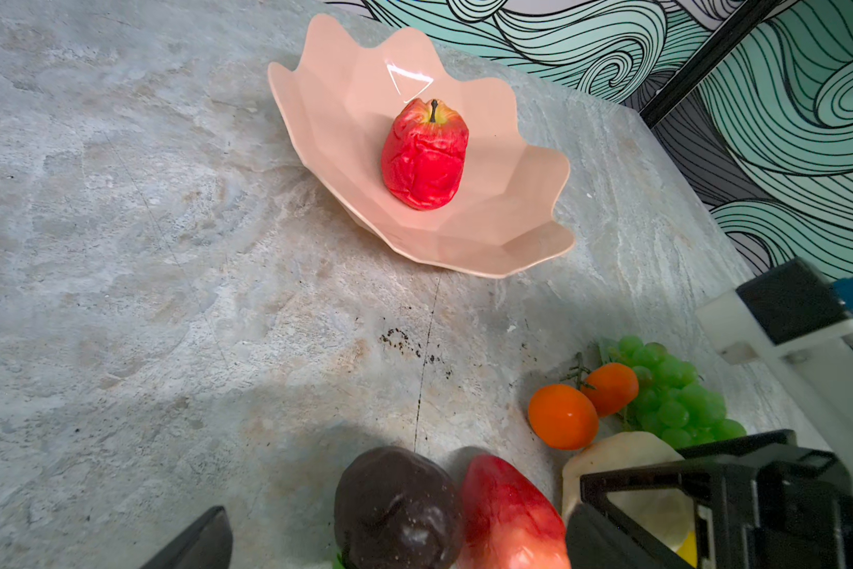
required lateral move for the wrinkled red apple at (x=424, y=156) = right
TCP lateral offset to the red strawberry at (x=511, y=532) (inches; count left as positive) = -2.2
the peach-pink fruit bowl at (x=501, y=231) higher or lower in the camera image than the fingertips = higher
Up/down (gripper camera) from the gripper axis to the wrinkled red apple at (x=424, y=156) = up
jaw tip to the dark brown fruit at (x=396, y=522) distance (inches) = 2.1
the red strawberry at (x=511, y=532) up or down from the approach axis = down
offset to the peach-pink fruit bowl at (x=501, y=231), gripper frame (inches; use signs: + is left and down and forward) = [-3.6, -0.6, +9.5]
